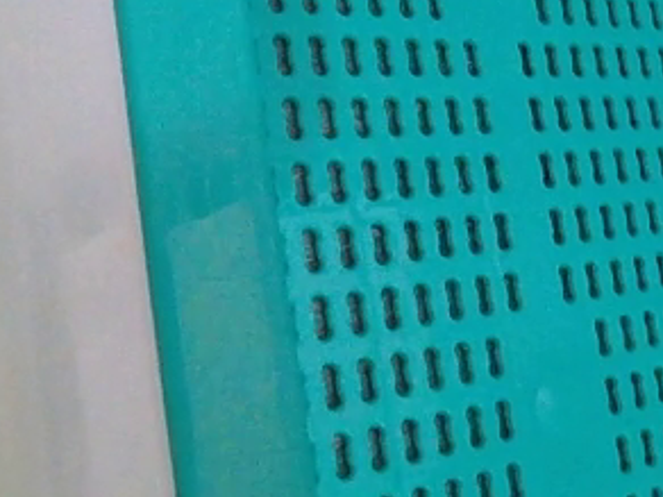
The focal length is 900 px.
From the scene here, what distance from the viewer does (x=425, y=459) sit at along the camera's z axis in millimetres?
204

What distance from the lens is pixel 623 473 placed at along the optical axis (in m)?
0.231

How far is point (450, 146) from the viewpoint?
0.219 m

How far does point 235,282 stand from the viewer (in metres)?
0.079

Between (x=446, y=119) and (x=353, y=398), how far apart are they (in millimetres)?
72

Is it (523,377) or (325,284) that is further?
(523,377)

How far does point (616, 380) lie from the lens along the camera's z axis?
0.234m

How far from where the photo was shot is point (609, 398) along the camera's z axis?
0.236 m

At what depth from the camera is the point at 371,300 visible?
20.2 centimetres

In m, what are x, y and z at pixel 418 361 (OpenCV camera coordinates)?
(0.020, 0.026, 0.206)

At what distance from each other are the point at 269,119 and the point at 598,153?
0.098 metres

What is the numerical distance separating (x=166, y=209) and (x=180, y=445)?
0.79 inches

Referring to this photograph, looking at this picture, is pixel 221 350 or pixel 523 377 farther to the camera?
pixel 523 377

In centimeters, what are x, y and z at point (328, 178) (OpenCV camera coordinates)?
(-0.1, -1.6, 20.2)

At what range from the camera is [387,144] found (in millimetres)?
210

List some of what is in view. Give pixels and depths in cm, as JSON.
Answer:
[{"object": "teal basket", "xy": [509, 241], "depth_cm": 22.5}]

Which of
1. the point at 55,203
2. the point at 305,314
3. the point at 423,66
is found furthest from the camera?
the point at 423,66

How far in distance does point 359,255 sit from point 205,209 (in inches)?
4.93
